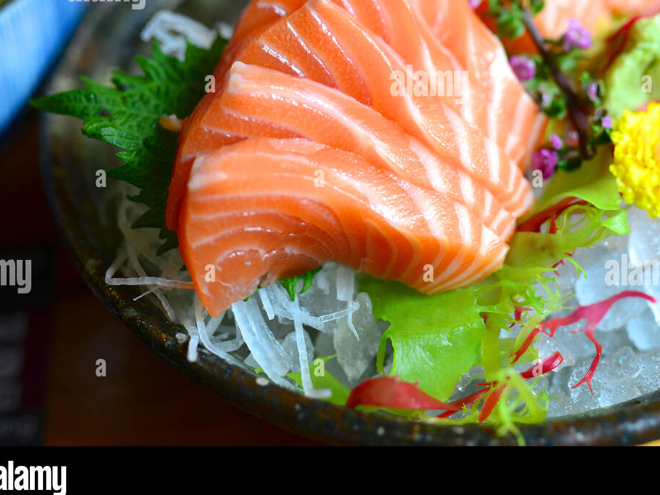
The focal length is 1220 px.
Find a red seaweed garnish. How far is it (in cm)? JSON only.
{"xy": [587, 327], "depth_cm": 24.3}
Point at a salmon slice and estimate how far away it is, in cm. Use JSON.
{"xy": [330, 127], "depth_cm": 22.7}
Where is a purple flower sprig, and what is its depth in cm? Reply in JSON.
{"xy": [517, 18], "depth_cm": 25.3}
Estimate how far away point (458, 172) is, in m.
0.235
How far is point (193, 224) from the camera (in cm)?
21.8
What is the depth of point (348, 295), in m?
0.241
